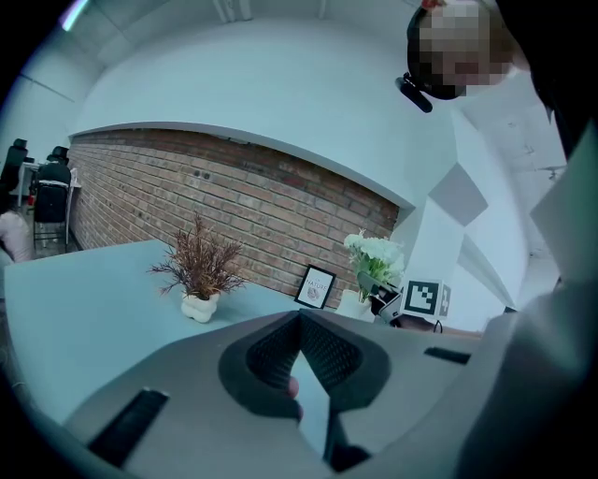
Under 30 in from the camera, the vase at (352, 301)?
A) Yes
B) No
A) Yes

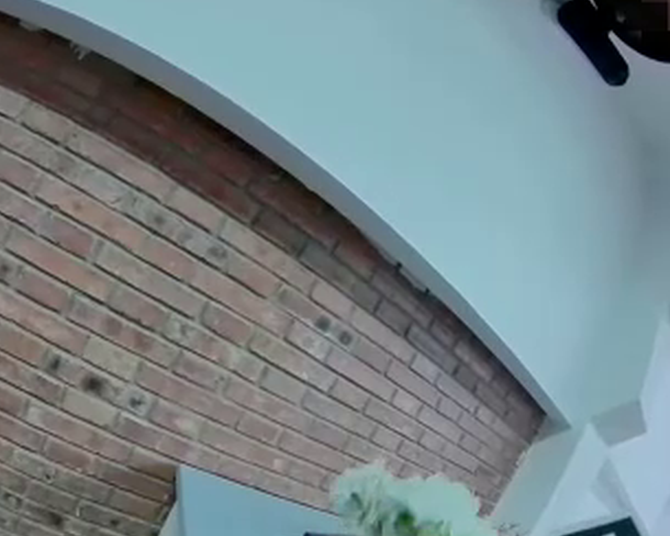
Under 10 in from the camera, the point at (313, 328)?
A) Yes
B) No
B) No

